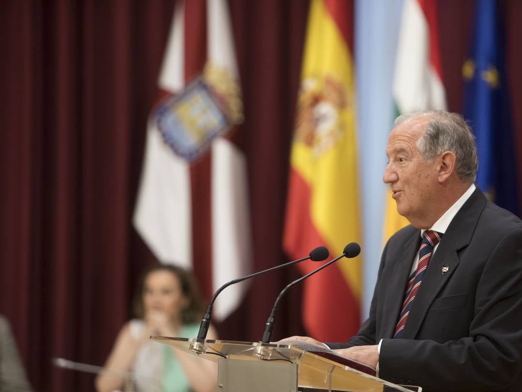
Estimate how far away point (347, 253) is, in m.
4.59
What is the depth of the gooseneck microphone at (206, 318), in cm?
460.5
